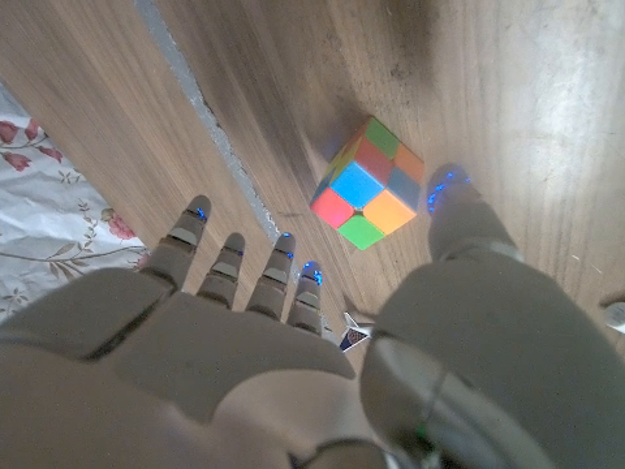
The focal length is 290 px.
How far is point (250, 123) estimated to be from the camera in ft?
0.759

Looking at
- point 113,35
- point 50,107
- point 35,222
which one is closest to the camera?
point 113,35

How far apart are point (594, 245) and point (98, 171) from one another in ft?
1.595

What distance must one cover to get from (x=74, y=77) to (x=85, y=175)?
151 millimetres

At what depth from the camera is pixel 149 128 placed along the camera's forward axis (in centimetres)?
27.3

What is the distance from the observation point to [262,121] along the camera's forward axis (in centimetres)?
22.7

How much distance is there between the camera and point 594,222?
19.6 cm

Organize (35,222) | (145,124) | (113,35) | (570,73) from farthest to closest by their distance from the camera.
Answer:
(35,222) > (145,124) > (113,35) > (570,73)

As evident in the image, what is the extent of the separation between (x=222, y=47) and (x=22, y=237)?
33.5 centimetres

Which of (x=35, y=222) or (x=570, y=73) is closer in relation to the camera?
(x=570, y=73)

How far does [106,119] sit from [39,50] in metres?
0.071

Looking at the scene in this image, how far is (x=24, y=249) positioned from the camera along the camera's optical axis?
0.322 metres

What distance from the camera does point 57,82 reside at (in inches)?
10.80

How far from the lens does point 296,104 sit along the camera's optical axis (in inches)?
8.24

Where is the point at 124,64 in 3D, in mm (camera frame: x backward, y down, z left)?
(-234, -131, 157)

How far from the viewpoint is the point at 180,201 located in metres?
0.333

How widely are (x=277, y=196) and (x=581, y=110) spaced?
0.666ft

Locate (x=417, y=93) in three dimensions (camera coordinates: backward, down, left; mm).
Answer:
(-181, -77, -61)

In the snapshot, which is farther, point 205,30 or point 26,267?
point 26,267

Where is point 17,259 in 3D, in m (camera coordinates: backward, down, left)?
(-0.316, 0.028, 0.351)

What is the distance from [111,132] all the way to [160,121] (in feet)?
0.265

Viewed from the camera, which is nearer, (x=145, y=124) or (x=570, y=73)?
(x=570, y=73)

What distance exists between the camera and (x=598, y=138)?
168 millimetres
